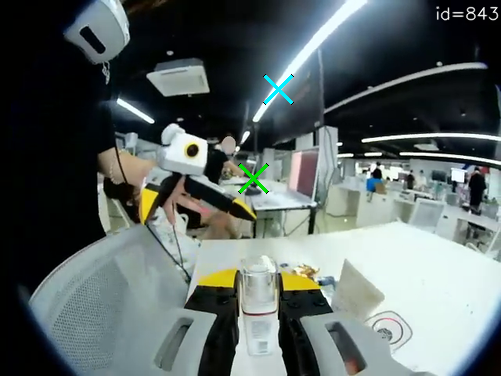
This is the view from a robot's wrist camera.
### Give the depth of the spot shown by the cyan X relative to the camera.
The spot shown by the cyan X sits about 2.66 m away.

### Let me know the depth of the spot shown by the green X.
1.57 m from the camera.

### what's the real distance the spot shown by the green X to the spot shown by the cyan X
Around 2.16 m.

